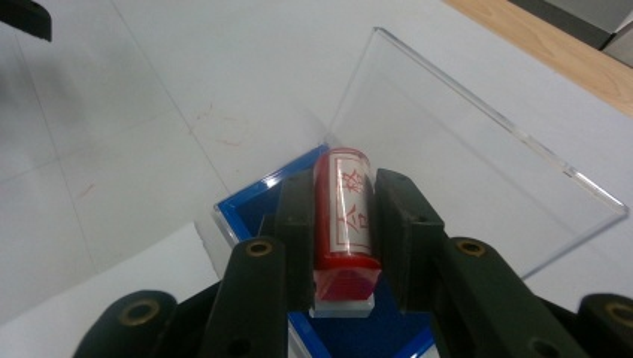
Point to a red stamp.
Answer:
(344, 217)

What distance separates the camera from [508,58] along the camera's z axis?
11.79 inches

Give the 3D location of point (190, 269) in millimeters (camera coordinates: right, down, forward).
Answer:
(-75, 54, 194)

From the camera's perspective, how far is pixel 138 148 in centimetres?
24.2

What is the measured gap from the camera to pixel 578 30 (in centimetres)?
130.7

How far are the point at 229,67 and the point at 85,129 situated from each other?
124 mm

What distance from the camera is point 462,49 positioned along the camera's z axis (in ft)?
1.000

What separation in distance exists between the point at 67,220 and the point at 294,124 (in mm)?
167

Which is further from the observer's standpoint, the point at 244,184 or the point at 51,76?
the point at 51,76

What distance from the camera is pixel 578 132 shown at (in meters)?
0.253

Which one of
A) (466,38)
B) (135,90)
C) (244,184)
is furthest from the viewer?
(466,38)

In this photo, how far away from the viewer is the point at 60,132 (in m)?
0.249

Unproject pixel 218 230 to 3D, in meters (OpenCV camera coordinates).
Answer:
(-0.062, 0.033, 0.208)

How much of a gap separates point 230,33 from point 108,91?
0.122 metres

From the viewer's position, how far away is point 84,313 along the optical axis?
7.09 inches

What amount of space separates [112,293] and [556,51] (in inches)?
17.32

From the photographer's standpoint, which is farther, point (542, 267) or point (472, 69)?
point (472, 69)

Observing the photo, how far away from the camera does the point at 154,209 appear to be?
21.5 centimetres
